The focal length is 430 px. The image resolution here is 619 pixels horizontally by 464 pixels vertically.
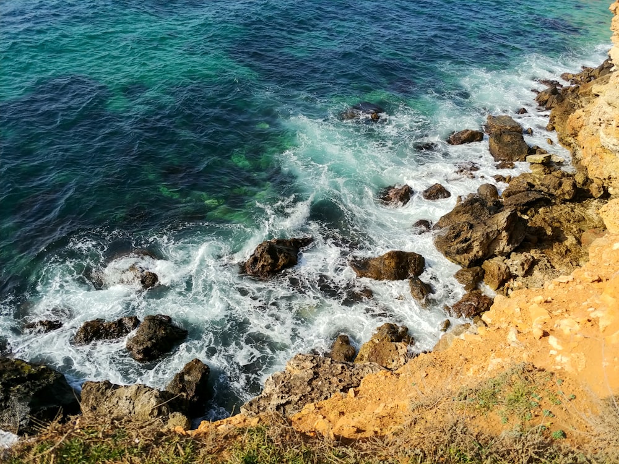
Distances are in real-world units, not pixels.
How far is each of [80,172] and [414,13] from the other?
4888 cm

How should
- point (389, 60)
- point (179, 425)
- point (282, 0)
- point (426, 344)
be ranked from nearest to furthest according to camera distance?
point (179, 425) → point (426, 344) → point (389, 60) → point (282, 0)

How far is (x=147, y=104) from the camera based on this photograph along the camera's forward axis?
3912 cm

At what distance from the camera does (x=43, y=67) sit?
1661 inches

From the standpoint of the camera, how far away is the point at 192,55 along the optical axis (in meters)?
46.2

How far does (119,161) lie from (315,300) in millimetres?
19605

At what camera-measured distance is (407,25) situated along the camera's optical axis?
5559 cm

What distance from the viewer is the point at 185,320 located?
2366 cm

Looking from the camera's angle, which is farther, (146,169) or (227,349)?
(146,169)

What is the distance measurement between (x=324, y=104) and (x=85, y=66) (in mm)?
24379

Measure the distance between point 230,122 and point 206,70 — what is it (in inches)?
388

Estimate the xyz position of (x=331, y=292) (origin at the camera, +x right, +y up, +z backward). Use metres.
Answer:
(1.29, -3.57, -25.16)

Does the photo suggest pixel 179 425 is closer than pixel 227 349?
Yes

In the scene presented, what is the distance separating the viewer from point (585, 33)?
5891 centimetres

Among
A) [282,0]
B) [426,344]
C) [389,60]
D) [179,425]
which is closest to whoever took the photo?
[179,425]

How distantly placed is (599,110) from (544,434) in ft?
91.7

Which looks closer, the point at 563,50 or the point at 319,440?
the point at 319,440

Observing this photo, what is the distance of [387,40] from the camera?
170 ft

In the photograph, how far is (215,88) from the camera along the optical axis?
41.9 metres

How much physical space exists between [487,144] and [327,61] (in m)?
20.5

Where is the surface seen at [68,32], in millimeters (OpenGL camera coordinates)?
(-26933, 22300, -47969)

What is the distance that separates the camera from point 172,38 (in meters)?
48.9

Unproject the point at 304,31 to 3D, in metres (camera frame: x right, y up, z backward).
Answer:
(-0.64, 24.53, -52.59)
